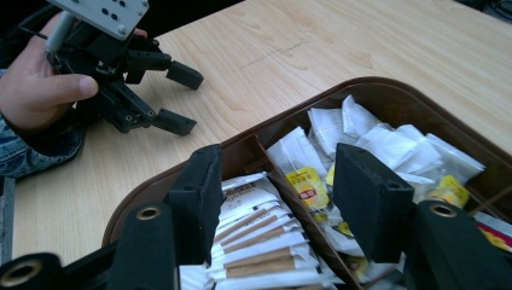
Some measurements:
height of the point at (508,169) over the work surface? 0.057 m.
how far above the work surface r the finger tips 0.124 m.
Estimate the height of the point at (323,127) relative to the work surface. 0.049 m.
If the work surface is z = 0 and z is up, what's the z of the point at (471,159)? 0.048 m.
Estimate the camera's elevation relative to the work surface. 0.220 m.
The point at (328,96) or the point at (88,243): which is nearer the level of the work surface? The point at (88,243).
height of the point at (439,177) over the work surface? 0.042 m.
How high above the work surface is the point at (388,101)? 0.048 m.
